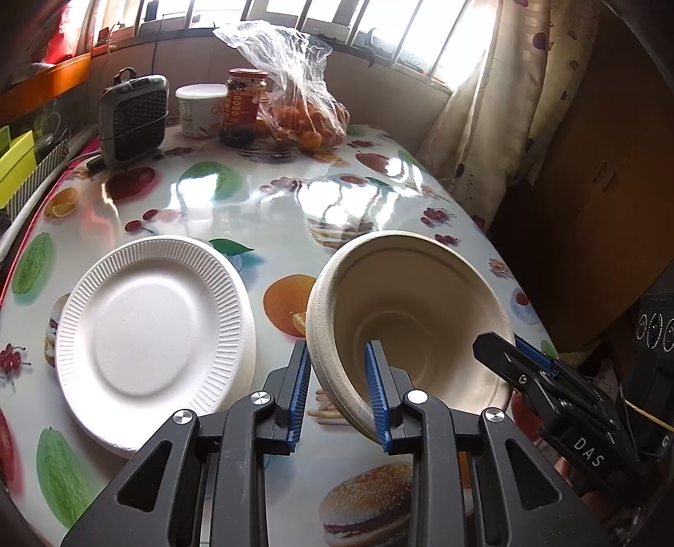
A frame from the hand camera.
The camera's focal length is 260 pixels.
Of pixel <490, 274> and the beige paper bowl at pixel <415, 320>, the one in front from the camera's view is the beige paper bowl at pixel <415, 320>.
Looking at the white ribbed paper plate at pixel <156, 333> and pixel <181, 196>, the one further back is pixel <181, 196>.
The real-world distance between the beige paper bowl at pixel <415, 320> and the white ribbed paper plate at pixel <156, 333> is approximately 18.9 centimetres.
The camera sees pixel <312, 329> at a depth of 10.9 centimetres.
The real-world distance between pixel <490, 274> and pixel <314, 76> is approximately 48.6 centimetres.
From the lens, pixel <383, 327> is about 17.1 centimetres away.
